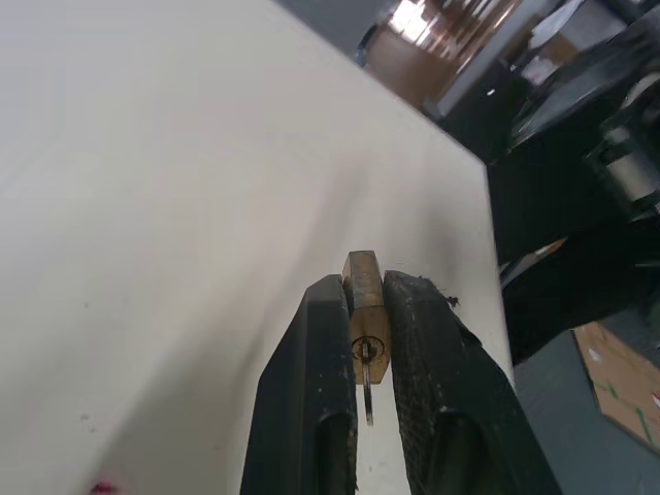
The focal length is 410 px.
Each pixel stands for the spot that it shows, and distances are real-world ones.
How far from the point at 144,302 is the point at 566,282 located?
77.7 centimetres

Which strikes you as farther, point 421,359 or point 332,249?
point 332,249

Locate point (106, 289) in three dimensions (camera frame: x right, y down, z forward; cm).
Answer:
(-8.0, 1.4, 14.4)

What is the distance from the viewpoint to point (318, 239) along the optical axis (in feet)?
0.78

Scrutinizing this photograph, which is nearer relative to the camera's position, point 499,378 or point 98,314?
point 499,378

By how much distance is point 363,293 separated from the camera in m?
0.09

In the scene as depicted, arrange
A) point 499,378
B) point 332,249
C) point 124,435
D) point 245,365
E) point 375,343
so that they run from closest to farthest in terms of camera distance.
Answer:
1. point 499,378
2. point 375,343
3. point 124,435
4. point 245,365
5. point 332,249

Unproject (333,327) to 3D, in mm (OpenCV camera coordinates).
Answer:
(0, 14, 73)

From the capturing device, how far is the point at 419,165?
417mm

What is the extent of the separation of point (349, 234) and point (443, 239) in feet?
0.35

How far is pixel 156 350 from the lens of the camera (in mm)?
140

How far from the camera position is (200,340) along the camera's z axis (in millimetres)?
152

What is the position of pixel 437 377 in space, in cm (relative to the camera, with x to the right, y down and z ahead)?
(1.6, 2.0, 6.2)

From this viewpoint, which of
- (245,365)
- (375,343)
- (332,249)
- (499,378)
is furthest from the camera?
(332,249)

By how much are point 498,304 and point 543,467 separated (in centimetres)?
27.0

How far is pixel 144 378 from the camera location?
0.431 ft

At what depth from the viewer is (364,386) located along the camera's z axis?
87 mm

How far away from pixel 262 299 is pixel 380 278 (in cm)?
9.4

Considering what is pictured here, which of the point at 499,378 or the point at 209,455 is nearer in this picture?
the point at 499,378

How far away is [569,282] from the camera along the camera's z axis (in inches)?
29.14

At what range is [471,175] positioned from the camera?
53.4 cm

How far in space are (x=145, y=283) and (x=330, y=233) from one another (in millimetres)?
119

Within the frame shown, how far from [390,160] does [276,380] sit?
337 millimetres
